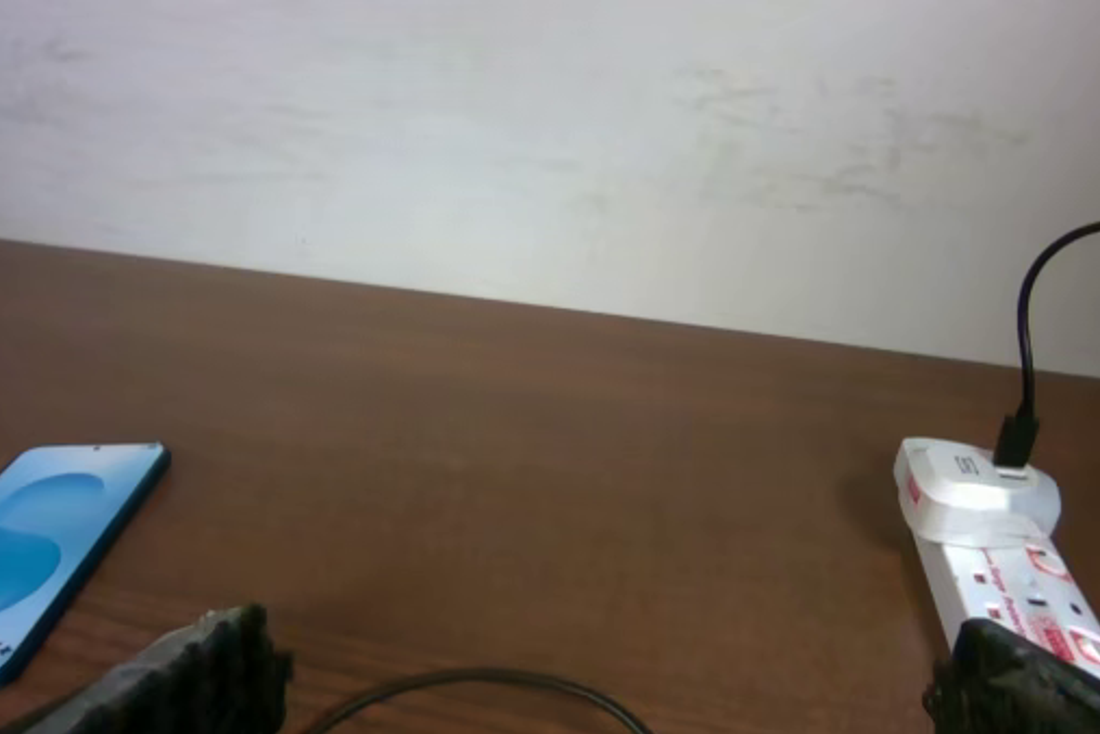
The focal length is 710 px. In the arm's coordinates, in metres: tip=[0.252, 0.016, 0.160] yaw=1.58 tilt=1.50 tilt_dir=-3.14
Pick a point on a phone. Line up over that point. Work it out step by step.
Phone: pixel (18, 550)
Where the gripper would land: below the picture
Gap right in the picture: about -0.264 m
Gap up in the picture: about 0.176 m
Picture right, in the arm's axes = (cos(yaw), sin(yaw)) = (cos(1.58), sin(1.58)) = (-0.009, 1.000)
Picture up, in the arm's axes = (-sin(yaw), cos(yaw)) = (-1.000, -0.009)
Move = gap right * picture right + gap up * picture up = -0.264 * (-0.009, 1.000) + 0.176 * (-1.000, -0.009) = (-0.174, -0.266) m
New position = tip + move = (0.252, 0.016) + (-0.174, -0.266) = (0.078, -0.250) m
Length of the move = sqrt((-0.174)^2 + (-0.266)^2) = 0.318 m
Lined up before the move (within 0.02 m)? 0.318 >= 0.02, so no
